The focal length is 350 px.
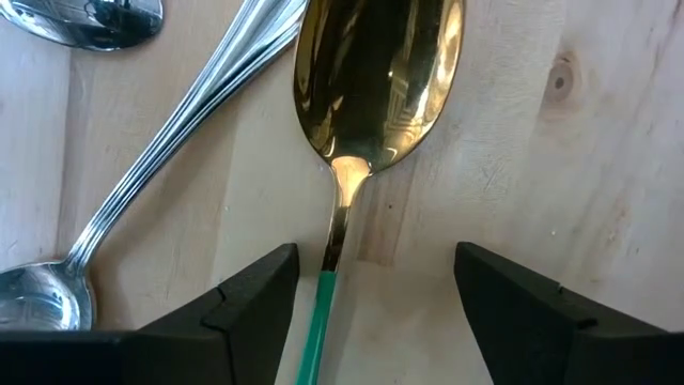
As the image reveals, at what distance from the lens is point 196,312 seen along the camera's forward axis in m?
0.063

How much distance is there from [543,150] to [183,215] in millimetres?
114

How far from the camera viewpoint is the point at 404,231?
109mm

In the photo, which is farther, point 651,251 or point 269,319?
point 651,251

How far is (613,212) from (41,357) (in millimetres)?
139

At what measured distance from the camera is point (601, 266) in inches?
4.41

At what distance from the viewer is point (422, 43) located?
0.307 ft

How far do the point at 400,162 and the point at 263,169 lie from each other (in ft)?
0.137

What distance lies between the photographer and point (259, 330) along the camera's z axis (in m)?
0.073

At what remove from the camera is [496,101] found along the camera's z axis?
104 mm

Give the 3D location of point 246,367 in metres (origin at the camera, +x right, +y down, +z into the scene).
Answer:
(-0.019, 0.033, 0.066)

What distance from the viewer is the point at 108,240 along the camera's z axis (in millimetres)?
109

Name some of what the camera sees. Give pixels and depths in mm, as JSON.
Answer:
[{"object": "gold spoon", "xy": [374, 87], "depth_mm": 95}]

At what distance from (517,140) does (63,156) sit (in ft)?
0.455

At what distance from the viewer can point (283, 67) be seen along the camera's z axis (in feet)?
0.332

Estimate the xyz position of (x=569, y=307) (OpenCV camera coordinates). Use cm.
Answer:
(4.2, 2.1, 6.5)
